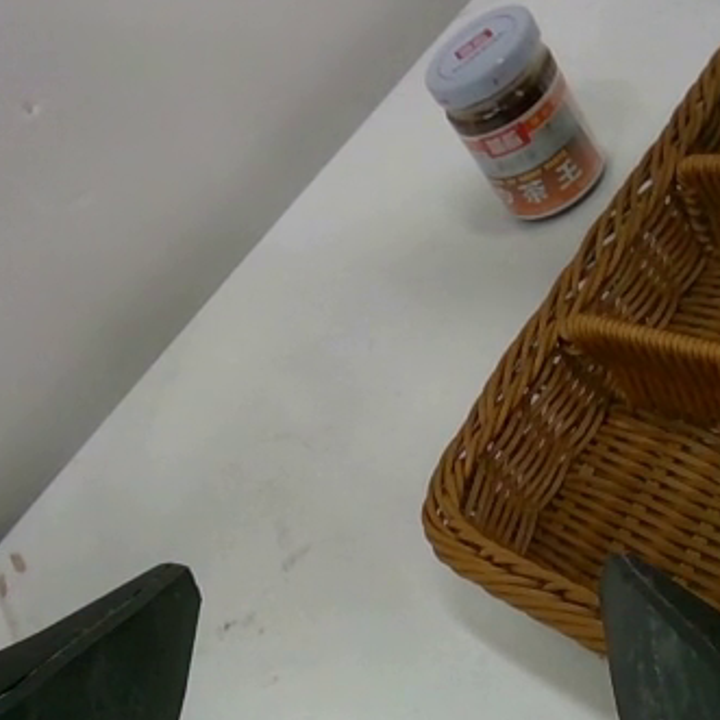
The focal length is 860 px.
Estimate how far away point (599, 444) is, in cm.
35.6
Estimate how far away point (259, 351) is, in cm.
57.4
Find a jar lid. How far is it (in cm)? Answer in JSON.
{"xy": [492, 51], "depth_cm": 41.5}
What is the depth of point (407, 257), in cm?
53.6
